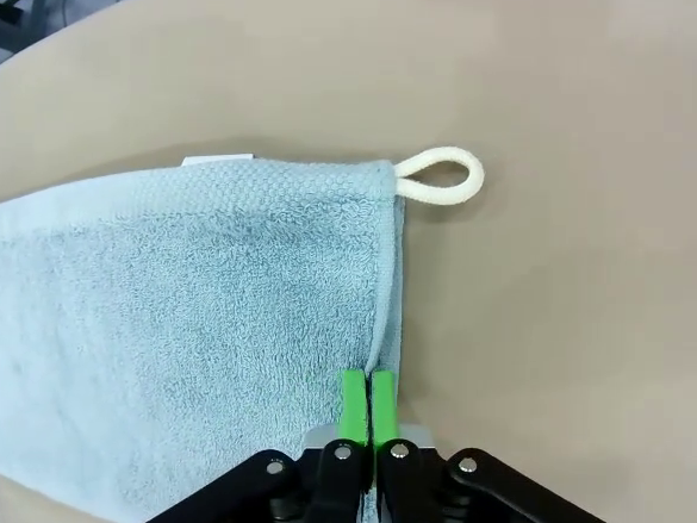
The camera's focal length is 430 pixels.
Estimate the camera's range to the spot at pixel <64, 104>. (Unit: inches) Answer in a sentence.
From where the picture was taken, the spot at pixel <64, 104> is about 6.9 in away.
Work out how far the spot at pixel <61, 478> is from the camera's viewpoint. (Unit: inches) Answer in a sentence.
The photo places the spot at pixel <61, 478> at a depth of 8.0 in.
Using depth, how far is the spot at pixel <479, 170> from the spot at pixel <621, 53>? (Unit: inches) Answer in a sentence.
The direct distance between the spot at pixel <479, 170> and the spot at pixel <621, 53> works out to 3.1 in.
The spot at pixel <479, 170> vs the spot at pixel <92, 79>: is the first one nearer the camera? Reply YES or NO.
YES
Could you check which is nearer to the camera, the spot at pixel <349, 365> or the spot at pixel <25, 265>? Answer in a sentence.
Comparing the spot at pixel <349, 365> and the spot at pixel <25, 265>, the smaller distance from the camera belongs to the spot at pixel <349, 365>.
